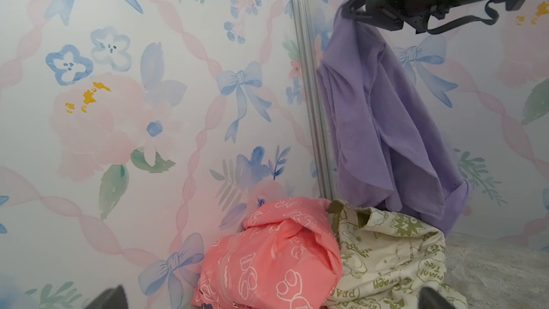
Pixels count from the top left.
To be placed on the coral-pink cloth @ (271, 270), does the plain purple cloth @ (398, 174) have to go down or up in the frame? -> down
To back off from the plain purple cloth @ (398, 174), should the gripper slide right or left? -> left
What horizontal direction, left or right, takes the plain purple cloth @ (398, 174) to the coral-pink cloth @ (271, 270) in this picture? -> left
